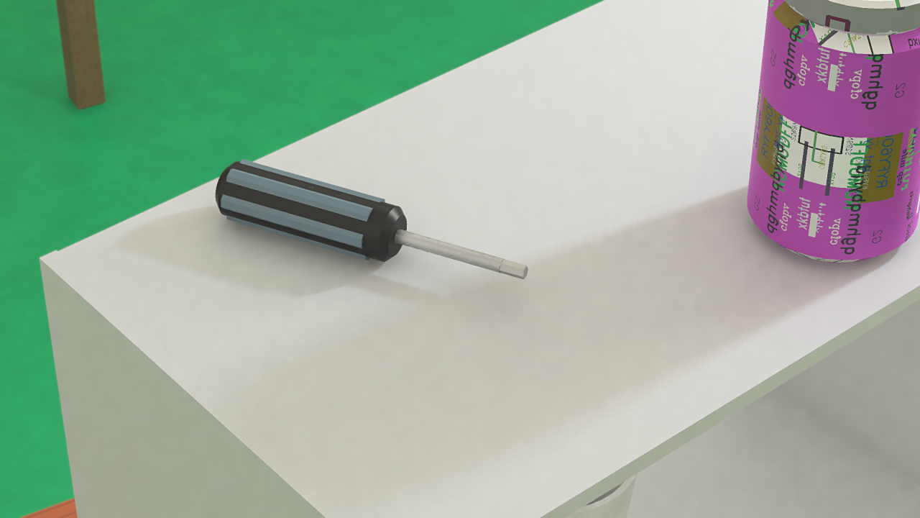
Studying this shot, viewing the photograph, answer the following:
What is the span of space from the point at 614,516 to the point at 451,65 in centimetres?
250.0

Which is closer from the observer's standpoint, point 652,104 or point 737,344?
point 737,344

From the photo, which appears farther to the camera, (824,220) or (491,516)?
(824,220)

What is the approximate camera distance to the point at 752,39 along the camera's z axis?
39.38 inches

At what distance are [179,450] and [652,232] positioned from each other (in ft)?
0.692

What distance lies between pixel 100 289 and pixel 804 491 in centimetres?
42.4

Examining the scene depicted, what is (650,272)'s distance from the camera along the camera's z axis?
2.840ft

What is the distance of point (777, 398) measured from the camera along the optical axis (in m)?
1.170

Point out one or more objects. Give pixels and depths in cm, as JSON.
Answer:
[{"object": "screwdriver", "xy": [332, 216], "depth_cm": 86.0}]

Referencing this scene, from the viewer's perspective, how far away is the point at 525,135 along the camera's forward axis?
939mm

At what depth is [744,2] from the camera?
3.365 feet

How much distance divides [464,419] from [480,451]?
0.058ft

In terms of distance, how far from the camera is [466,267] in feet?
2.846

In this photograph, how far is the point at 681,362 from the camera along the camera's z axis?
823 millimetres

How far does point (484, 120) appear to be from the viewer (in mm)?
948

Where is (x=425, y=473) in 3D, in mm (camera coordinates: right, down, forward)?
(-12, 76, 775)

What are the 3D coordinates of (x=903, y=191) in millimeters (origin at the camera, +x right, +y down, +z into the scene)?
(174, -27, 850)

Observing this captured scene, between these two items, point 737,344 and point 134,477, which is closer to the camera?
point 737,344
